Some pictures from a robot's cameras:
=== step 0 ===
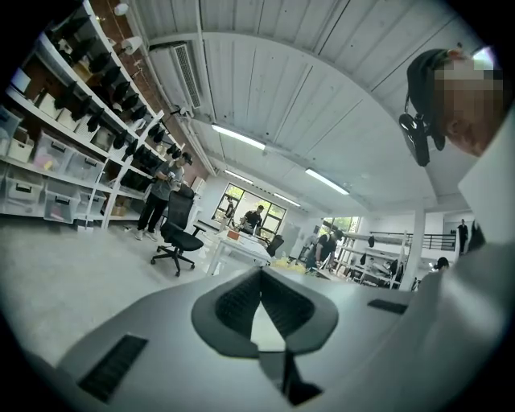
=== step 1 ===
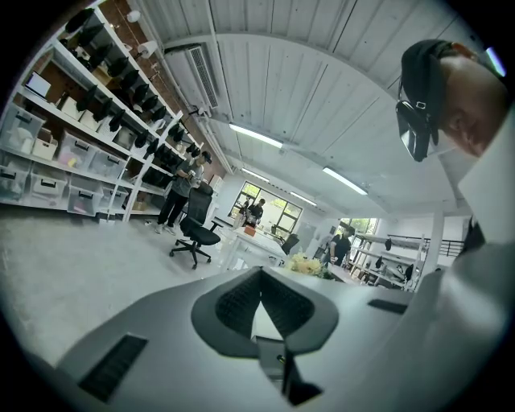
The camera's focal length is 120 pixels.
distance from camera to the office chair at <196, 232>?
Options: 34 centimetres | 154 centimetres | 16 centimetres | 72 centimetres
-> 154 centimetres
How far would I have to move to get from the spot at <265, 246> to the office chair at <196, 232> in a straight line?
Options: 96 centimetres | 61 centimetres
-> 96 centimetres
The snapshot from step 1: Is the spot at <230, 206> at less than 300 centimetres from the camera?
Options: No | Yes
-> No
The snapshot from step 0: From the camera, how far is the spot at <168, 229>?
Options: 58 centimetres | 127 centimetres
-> 127 centimetres
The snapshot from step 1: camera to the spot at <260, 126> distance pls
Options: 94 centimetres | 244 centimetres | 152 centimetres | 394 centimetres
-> 244 centimetres
